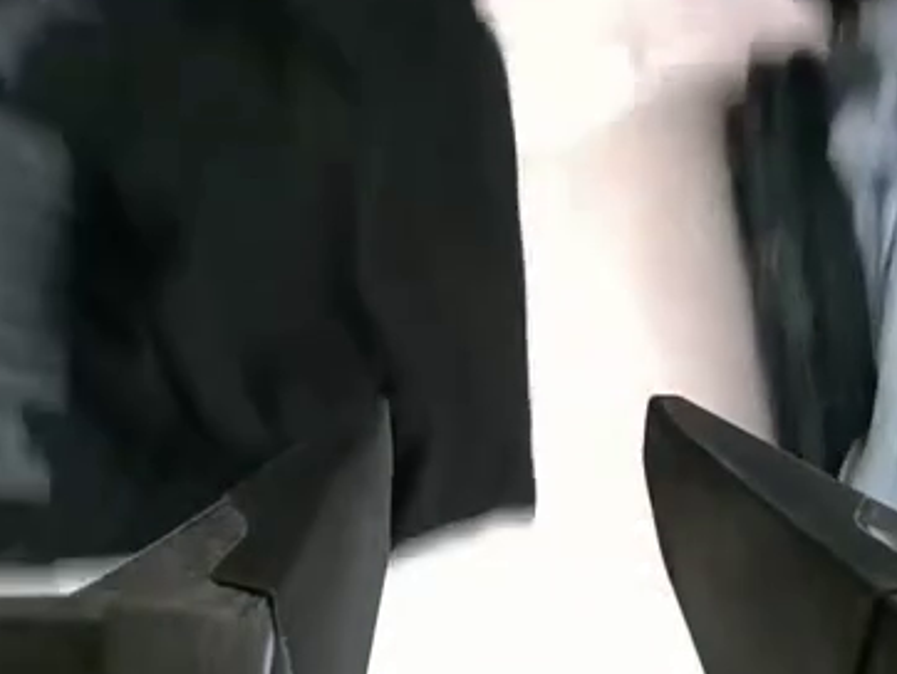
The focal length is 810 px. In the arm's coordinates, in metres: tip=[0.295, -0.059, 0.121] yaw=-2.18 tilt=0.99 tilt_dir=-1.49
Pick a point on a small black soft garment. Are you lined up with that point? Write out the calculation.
Small black soft garment: pixel (125, 105)
Going straight down, the gripper lands at: (109, 450)
Error right in the picture ≈ -0.007 m
Error up in the picture ≈ 0.079 m
Picture right, in the arm's axes = (cos(yaw), sin(yaw)) = (cos(-2.18), sin(-2.18)) = (-0.572, -0.820)
Picture up, in the arm's axes = (-sin(yaw), cos(yaw)) = (0.820, -0.572)
Move = error right · picture right + error up · picture up = -0.007 · (-0.572, -0.820) + 0.079 · (0.820, -0.572) = (0.069, -0.039) m
Target = tip + move = (0.295, -0.059) + (0.069, -0.039) = (0.364, -0.098) m
Length of the move = √(0.069² + (-0.039)²) = 0.079 m
Lined up (within 0.02 m)? 0.079 ≥ 0.02, so no
